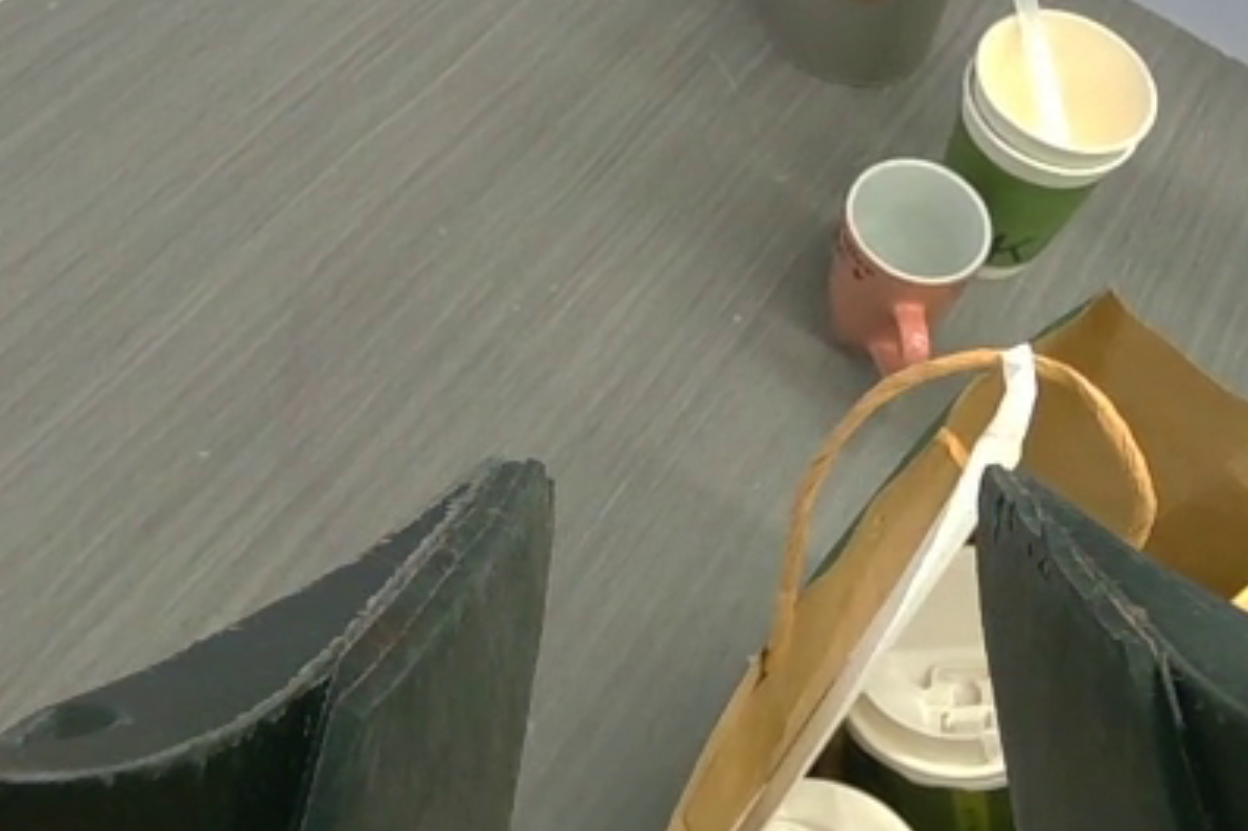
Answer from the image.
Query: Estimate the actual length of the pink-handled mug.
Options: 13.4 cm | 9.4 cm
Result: 9.4 cm
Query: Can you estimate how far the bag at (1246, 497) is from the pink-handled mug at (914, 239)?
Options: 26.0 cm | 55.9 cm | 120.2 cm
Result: 26.0 cm
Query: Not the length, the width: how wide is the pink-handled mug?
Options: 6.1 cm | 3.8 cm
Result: 6.1 cm
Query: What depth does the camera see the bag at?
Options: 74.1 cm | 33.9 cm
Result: 33.9 cm
